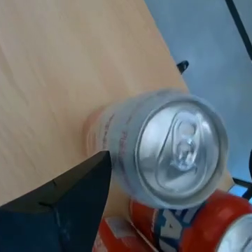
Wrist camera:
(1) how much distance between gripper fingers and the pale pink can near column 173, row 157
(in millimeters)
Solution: Approximately 7 millimeters.
